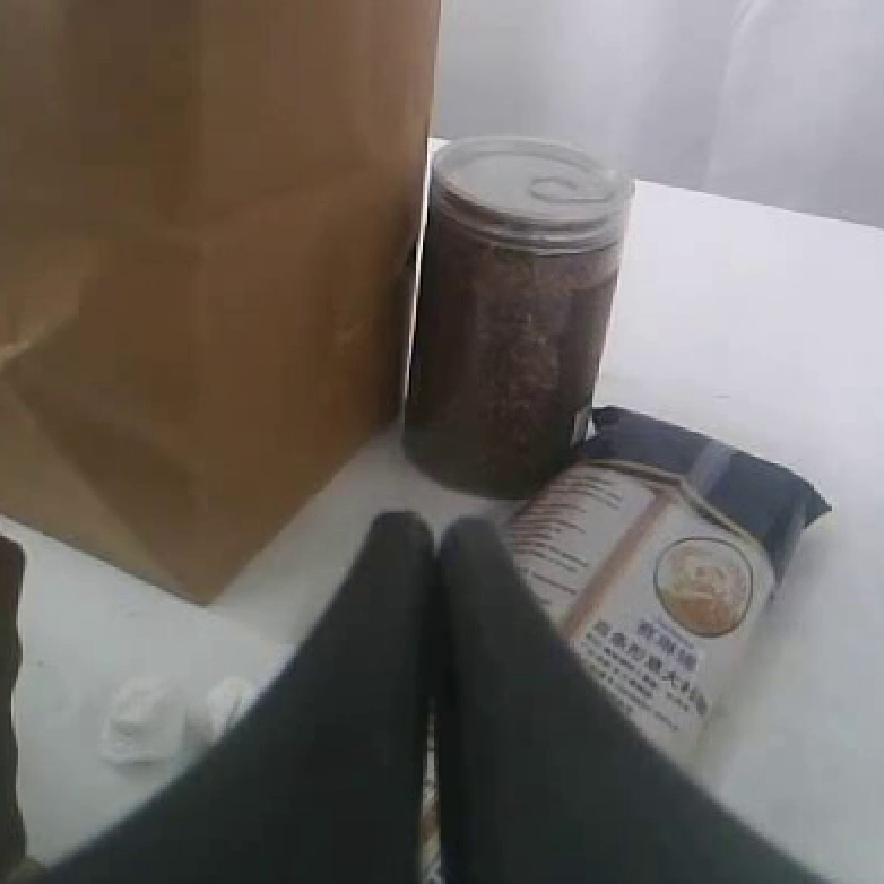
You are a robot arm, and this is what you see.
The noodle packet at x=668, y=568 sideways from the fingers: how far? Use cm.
Right: 8 cm.
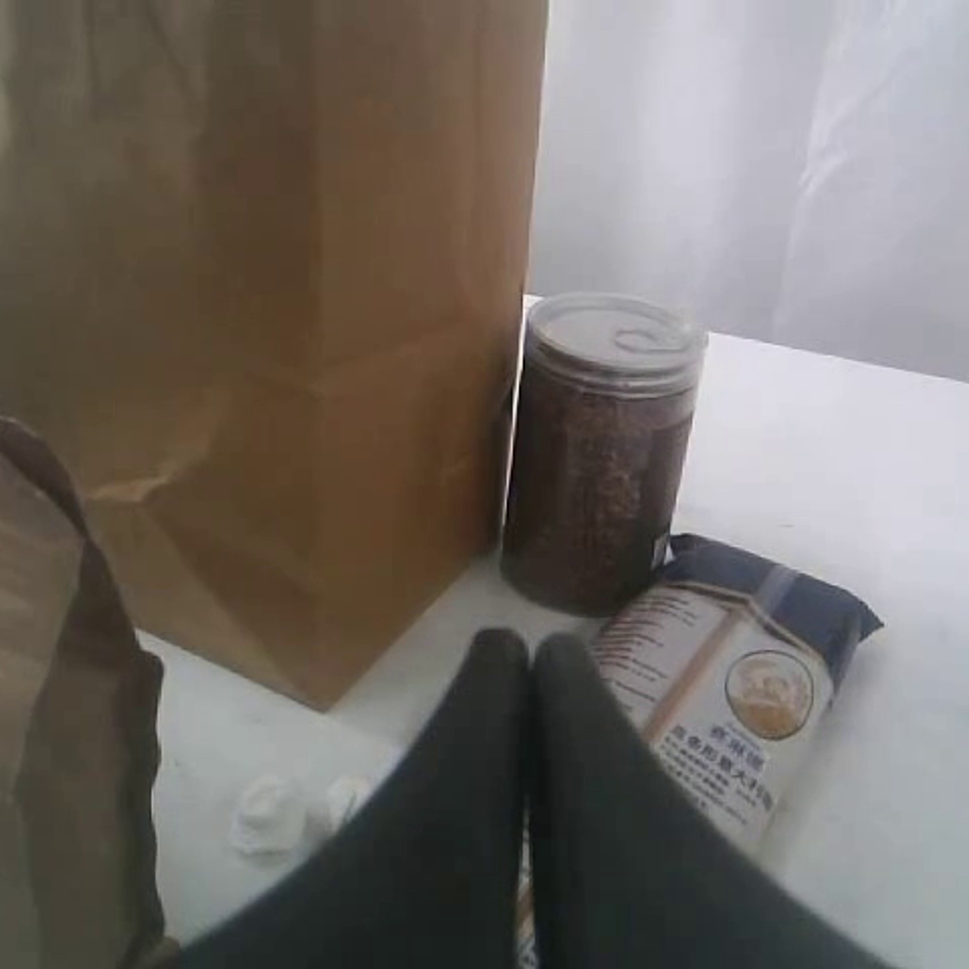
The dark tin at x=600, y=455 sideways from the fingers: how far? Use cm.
Right: 3 cm.
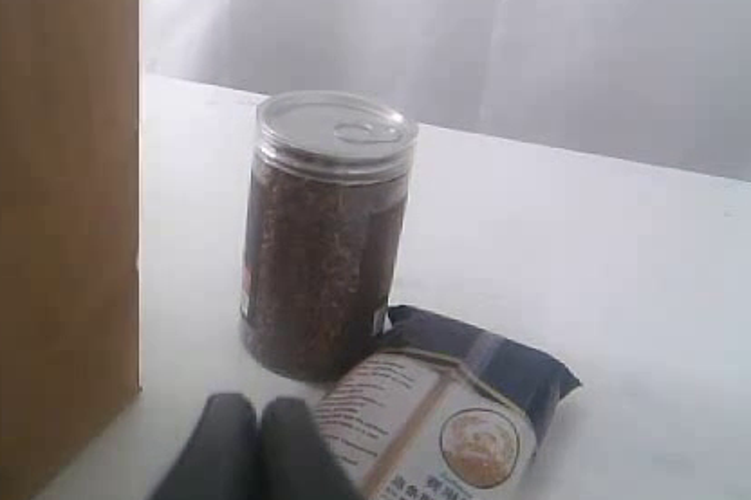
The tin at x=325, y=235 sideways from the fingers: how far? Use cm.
Right: 3 cm.
